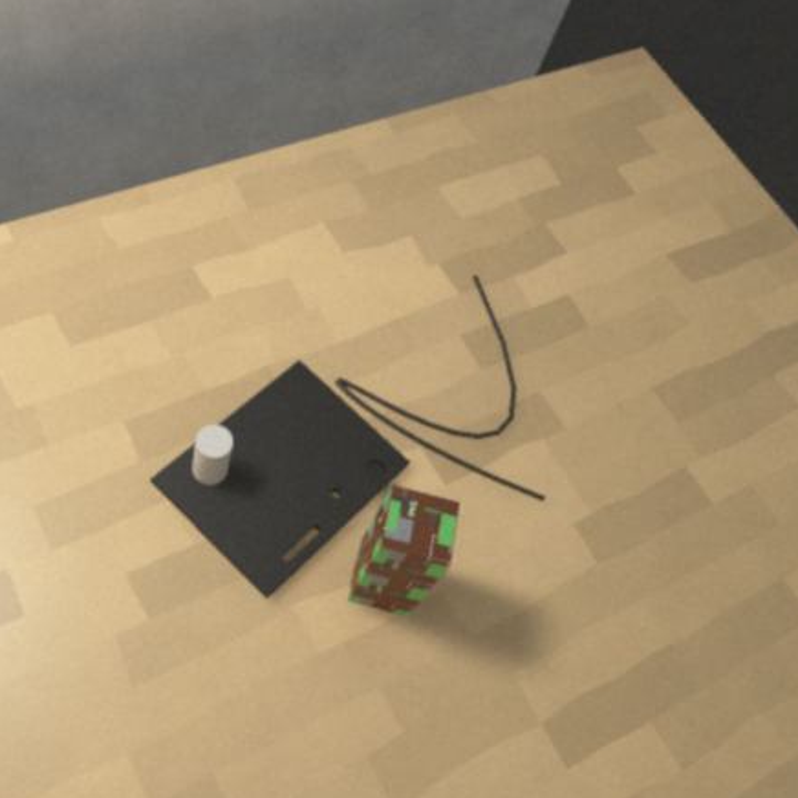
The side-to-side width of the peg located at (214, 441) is 31 millimeters.
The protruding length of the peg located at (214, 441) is 56 millimeters.
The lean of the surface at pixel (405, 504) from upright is 90°.
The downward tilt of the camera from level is 57°.
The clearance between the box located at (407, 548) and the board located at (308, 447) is 21 millimeters.
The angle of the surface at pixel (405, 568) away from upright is 0°.
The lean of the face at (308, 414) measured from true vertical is 90°.
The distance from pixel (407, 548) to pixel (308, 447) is 198 millimeters.
